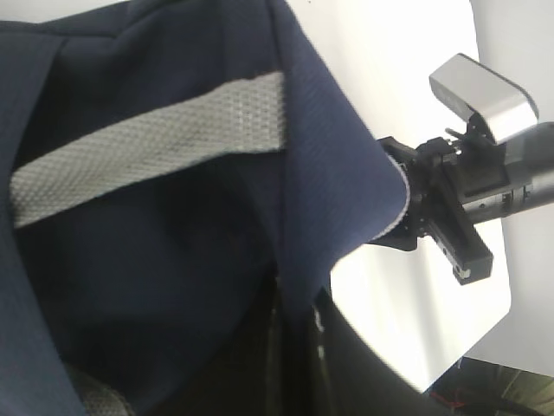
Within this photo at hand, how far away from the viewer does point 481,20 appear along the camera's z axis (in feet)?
2.406

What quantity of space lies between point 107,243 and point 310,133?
67mm

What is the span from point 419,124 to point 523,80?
267 millimetres

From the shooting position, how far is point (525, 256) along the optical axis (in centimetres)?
75.0

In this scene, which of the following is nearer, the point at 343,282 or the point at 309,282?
the point at 309,282

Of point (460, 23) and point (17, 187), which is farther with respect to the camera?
point (460, 23)

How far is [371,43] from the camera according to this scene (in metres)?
0.517

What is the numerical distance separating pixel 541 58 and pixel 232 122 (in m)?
0.759

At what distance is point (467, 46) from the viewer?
687 mm

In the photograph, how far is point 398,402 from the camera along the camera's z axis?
0.063 m

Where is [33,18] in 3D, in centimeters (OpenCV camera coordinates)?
(-15.8, -11.3, 27.9)

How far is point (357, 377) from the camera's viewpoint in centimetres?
7.1

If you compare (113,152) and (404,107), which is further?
(404,107)

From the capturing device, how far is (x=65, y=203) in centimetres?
10.1

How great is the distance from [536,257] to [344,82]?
50.6 cm

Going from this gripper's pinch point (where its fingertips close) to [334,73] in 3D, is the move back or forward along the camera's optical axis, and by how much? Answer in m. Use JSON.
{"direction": "forward", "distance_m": 0.349}

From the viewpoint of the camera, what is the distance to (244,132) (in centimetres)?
9.6

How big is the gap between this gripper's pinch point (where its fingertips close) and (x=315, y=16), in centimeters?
40.3

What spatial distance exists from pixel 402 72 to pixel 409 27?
0.218 feet

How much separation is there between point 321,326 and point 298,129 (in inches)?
1.65

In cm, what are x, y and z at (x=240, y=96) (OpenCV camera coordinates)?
(-0.8, -2.1, 9.3)

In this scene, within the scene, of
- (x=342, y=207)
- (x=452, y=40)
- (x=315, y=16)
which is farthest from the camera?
(x=452, y=40)

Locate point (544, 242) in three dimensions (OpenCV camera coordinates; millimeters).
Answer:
(452, 82, 726)

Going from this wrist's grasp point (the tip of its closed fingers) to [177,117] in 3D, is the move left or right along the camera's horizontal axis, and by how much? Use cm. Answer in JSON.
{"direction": "left", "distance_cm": 2.5}

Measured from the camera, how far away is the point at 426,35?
60.3 cm

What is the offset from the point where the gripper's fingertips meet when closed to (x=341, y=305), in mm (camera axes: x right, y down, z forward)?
(67, 85, 341)

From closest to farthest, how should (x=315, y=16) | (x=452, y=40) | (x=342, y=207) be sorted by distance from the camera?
(x=342, y=207) → (x=315, y=16) → (x=452, y=40)
